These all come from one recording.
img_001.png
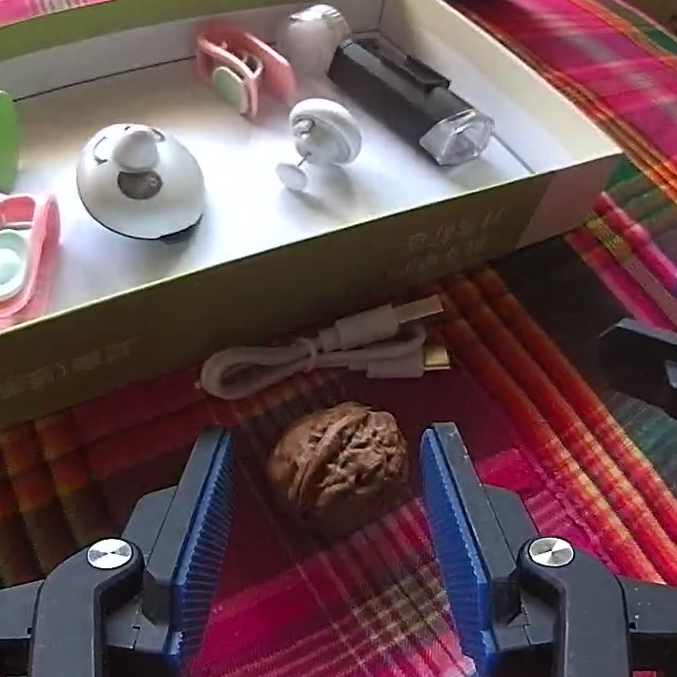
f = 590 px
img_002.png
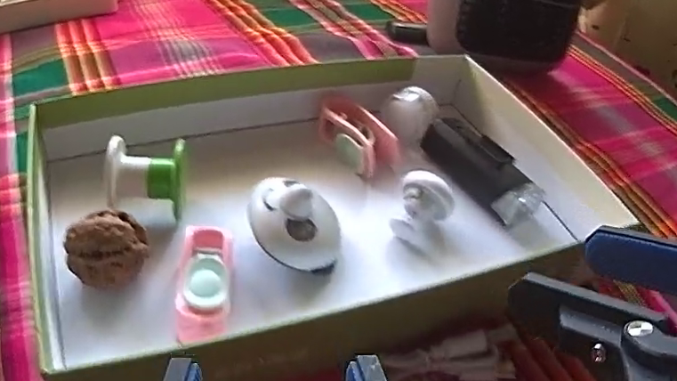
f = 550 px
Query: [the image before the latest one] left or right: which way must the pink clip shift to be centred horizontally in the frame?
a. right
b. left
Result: a. right
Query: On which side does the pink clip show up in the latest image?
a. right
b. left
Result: b. left
